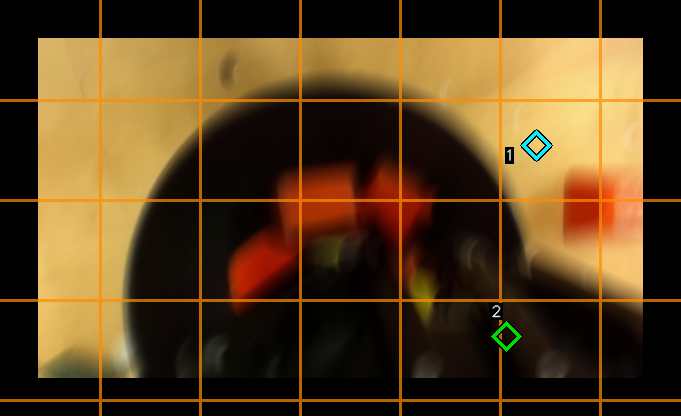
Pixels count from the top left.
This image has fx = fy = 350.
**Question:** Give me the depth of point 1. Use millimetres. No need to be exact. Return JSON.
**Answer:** {"result_mm": 228}

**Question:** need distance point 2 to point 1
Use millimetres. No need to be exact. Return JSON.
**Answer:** {"result_mm": 189}

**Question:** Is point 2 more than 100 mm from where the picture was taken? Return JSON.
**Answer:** {"result": false}

